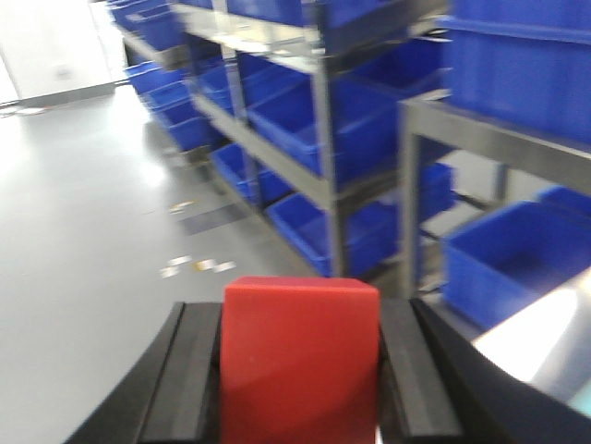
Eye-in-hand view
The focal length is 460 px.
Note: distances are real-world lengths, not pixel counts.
the point at (82, 326) distance from the point at (559, 141)	1.60 meters
depth to the point at (47, 376)	1.48 meters
the point at (387, 231) distance from viewpoint	1.56 meters
straight-line distance the point at (416, 59) to the point at (453, 102)	0.86 meters
the point at (453, 102) distance to camera	0.88 meters
more remote of the point at (82, 326) and the point at (559, 141)	The point at (82, 326)
camera range to the point at (38, 388)	1.45 meters
the point at (416, 59) camera depth	1.66 meters
